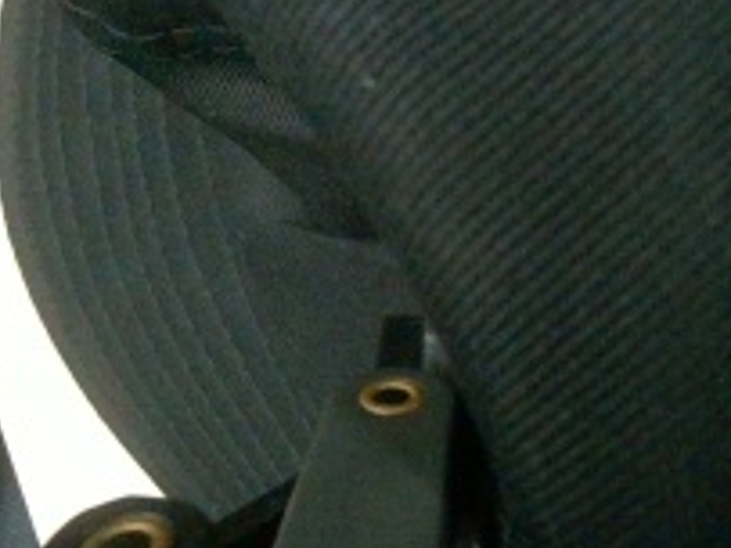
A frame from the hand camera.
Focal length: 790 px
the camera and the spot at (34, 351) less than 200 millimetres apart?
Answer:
No.
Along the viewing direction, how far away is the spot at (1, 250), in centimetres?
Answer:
~40.6 centimetres.
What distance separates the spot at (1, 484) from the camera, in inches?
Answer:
~16.5 inches.
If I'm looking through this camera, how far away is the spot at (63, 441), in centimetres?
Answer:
~39.6 centimetres.
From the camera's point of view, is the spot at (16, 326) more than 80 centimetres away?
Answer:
No.
